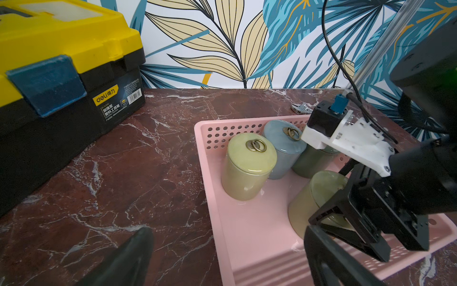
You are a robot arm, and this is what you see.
Prompt: From the camera's view, if a tape measure were pulled out from the blue canister at pixel <281, 132> to reach the gripper, which way would it extend, left or right?
Response: left

Prompt: Which way, left or right, would I slide the gripper in a photo edit to move it away from the blue canister at pixel <281, 132>?
Response: left

